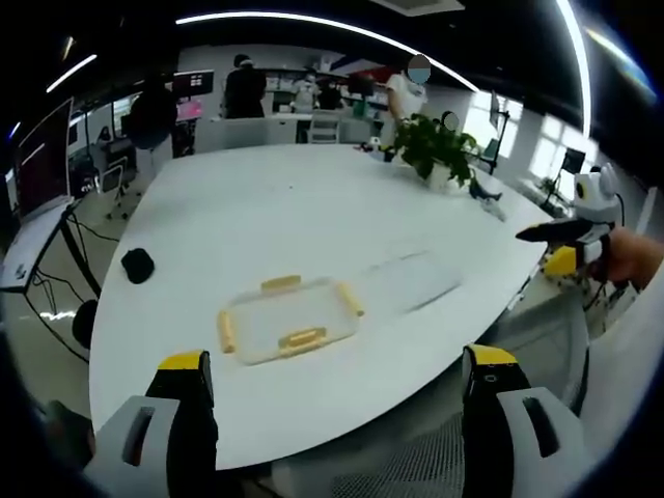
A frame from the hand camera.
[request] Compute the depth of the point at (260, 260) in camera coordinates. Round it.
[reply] 38 centimeters from the camera.
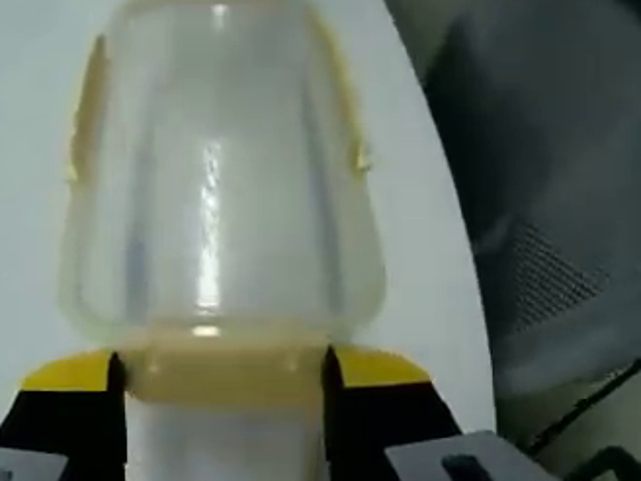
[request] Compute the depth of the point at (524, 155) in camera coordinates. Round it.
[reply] 25 centimeters from the camera.
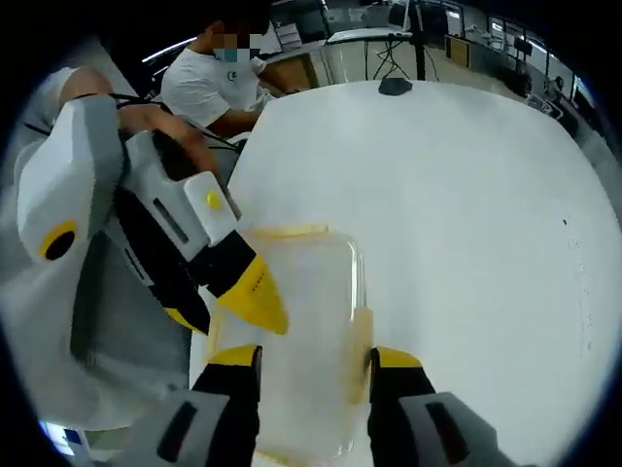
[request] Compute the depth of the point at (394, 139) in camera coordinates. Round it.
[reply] 28 centimeters from the camera.
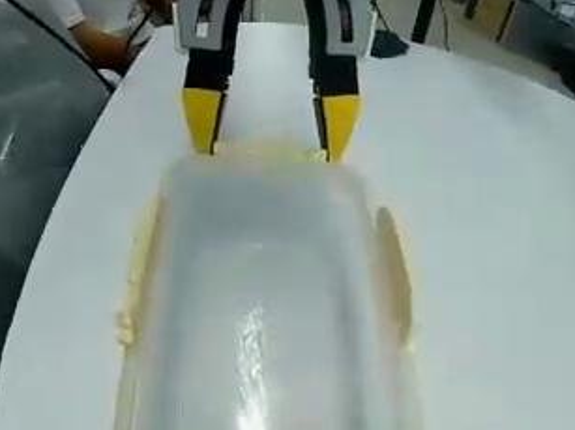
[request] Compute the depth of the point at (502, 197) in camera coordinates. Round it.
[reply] 36 centimeters from the camera.
